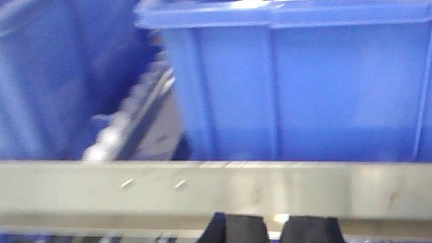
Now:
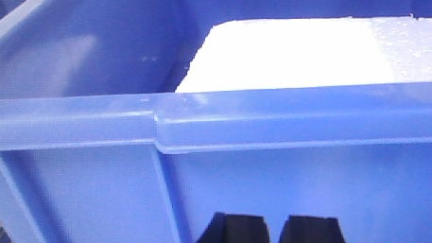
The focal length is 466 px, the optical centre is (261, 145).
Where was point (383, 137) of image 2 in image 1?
[384, 20]
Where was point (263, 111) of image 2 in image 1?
[324, 5]
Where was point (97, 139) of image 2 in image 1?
[241, 21]
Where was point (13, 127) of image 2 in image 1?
[201, 14]
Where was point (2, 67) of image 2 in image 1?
out of view
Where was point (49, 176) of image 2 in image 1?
[208, 48]
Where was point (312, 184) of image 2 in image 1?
[347, 57]
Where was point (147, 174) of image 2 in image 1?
[260, 47]
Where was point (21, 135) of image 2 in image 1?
[204, 18]
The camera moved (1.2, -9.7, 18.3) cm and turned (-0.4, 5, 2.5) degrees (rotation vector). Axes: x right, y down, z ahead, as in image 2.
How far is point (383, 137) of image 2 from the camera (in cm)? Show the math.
Match in image 1: (384, 20)
Lens distortion: small
With the camera's turn undone = (384, 20) rotated by (0.4, -5, -2.5) degrees = (336, 15)
Parallax in y = 15 - 137 = -122 px
Pixels from centre = 15 - 145 = -130 px
Depth = (focal length × move down - pixels from centre × move ahead) / parallax = (466 × (-9.7) - (-130) × 18.3) / (-122) = (-4520.2 - (-2379)) / (-122) = -2141.2 / (-122) = 17.6 cm
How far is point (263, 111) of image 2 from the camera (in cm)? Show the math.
Match in image 1: (324, 5)
Lens distortion: small
With the camera's turn undone = (324, 5) rotated by (0.4, -5, -2.5) degrees = (277, 1)
Parallax in y = 1 - 111 = -110 px
Pixels from centre = 1 - 145 = -144 px
Depth = (focal length × move down - pixels from centre × move ahead) / parallax = (466 × (-9.7) - (-144) × 18.3) / (-110) = (-4520.2 - (-2635.2)) / (-110) = -1885 / (-110) = 17.1 cm
